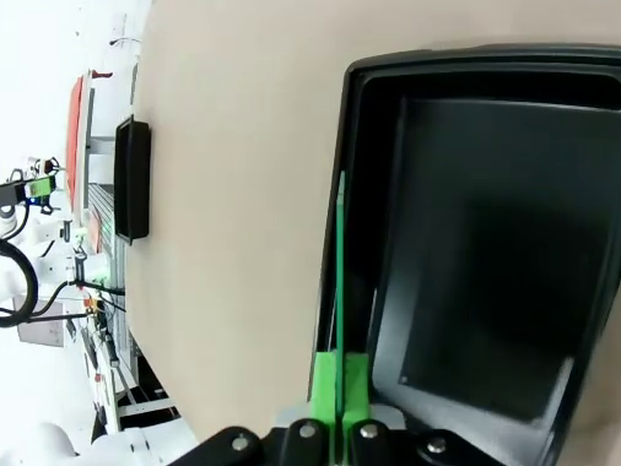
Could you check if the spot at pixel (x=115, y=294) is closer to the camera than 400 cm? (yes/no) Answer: yes
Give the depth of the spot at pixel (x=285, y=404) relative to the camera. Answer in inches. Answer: Looks like 12.4 in.
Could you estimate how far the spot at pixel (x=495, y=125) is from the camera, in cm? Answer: Around 16.9 cm.
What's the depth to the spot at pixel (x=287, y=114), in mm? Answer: Approximately 303 mm.
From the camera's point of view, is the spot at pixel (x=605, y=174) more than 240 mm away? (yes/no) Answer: no
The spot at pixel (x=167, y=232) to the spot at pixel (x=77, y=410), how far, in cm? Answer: About 319.7 cm, straight-line.
